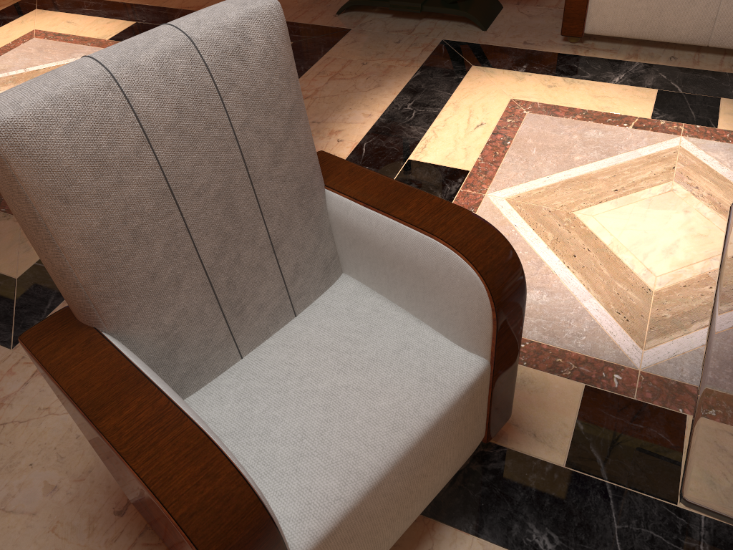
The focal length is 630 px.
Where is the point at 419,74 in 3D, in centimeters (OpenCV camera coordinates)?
(24, -80, 291)

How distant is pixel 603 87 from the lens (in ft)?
8.84

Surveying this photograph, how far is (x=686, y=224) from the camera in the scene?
6.62ft

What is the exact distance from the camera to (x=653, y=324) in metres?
1.73

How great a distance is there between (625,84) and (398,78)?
0.98 meters

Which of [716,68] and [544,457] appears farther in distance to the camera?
[716,68]

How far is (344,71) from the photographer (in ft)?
9.78

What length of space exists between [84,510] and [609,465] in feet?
3.96

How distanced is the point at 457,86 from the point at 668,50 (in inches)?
39.3

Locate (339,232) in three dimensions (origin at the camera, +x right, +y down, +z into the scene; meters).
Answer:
(-0.06, -0.04, 1.37)

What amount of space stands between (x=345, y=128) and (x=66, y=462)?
160cm

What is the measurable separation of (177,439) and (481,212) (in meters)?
1.47

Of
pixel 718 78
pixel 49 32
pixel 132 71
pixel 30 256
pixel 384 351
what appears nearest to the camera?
pixel 132 71

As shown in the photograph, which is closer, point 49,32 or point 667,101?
point 667,101

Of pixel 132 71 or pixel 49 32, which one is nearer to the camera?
pixel 132 71

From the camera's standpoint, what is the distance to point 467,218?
1199 mm

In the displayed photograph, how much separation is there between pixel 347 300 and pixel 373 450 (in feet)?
1.18

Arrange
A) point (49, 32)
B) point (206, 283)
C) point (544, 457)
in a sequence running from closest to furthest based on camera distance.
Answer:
1. point (206, 283)
2. point (544, 457)
3. point (49, 32)

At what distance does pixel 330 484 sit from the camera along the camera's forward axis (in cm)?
107

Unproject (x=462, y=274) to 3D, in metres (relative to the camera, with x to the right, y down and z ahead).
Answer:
(0.17, 0.05, 1.16)

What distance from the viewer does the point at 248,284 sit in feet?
4.02

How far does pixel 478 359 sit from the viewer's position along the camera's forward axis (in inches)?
49.3

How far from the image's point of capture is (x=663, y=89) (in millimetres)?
2644
